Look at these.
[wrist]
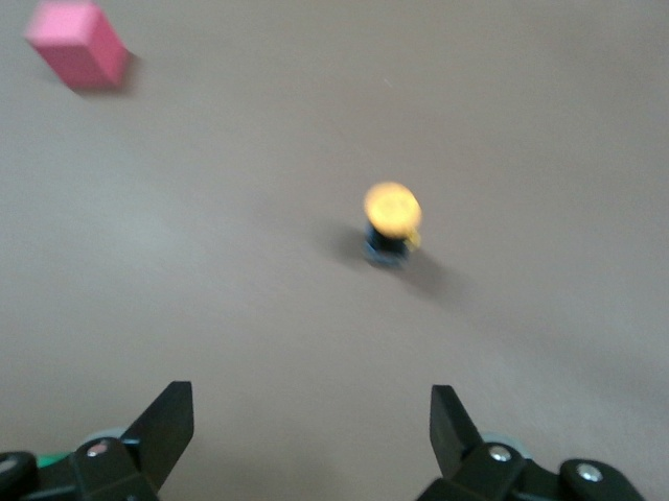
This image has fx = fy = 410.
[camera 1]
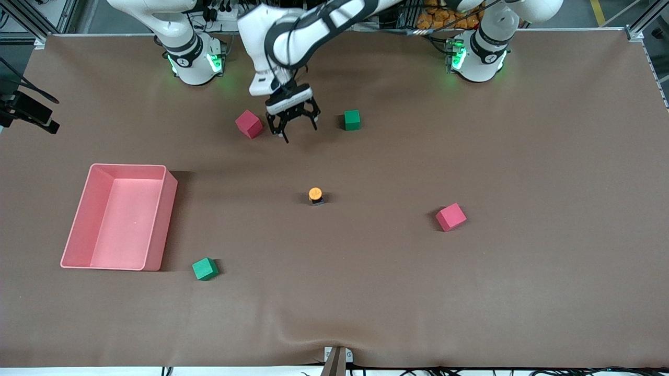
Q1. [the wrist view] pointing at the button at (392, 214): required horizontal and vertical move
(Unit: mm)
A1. 47 mm to the right and 80 mm up.

